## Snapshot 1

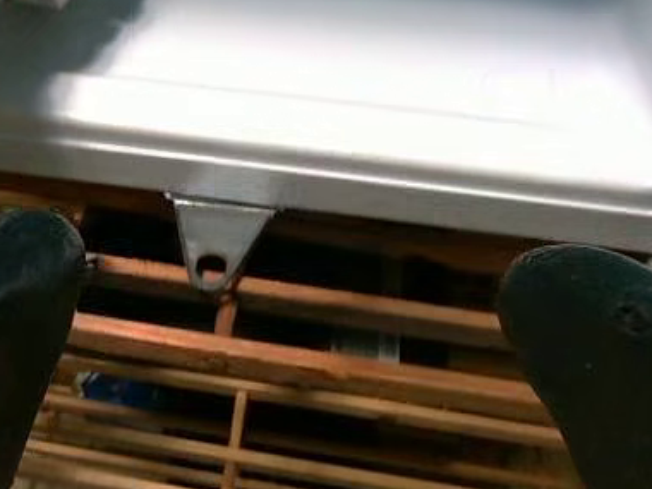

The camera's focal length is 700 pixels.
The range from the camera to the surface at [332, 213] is 280mm.
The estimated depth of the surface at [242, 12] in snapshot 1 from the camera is 301mm.
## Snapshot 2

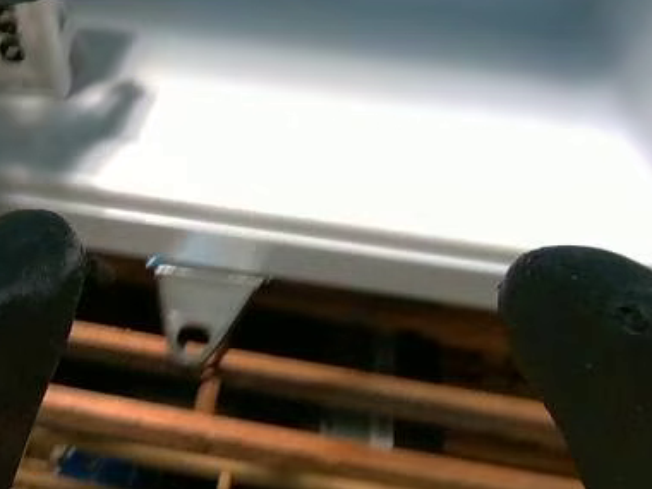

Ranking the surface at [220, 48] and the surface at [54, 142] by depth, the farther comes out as the surface at [220, 48].
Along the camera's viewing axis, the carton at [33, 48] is 265mm out.
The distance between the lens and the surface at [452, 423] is 243mm.
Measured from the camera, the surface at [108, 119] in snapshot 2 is 266mm away.
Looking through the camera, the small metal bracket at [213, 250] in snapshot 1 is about 266mm away.
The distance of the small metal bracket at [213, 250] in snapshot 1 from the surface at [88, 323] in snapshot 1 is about 55mm.
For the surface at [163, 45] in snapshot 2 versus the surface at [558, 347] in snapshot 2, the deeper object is the surface at [163, 45] in snapshot 2.
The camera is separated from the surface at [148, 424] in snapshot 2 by 222mm.
